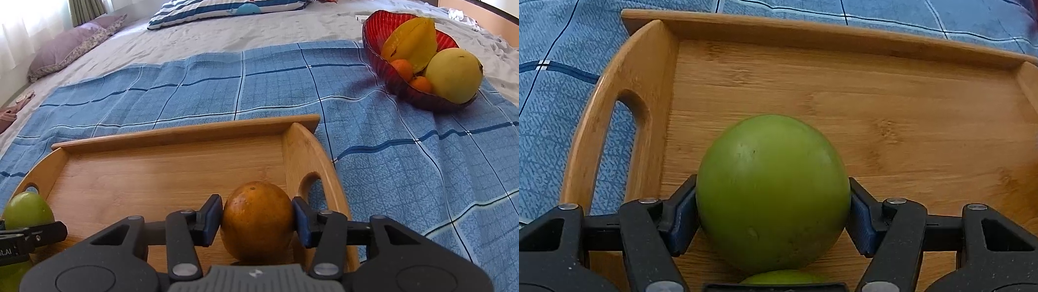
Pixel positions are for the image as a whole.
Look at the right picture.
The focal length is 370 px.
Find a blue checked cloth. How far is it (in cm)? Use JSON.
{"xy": [530, 21], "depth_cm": 23.7}
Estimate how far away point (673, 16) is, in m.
0.24
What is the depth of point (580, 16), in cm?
24.2
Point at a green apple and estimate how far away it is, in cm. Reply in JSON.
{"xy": [773, 191], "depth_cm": 10.8}
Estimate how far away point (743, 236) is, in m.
0.11
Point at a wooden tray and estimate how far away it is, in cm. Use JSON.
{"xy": [875, 100], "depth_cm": 23.8}
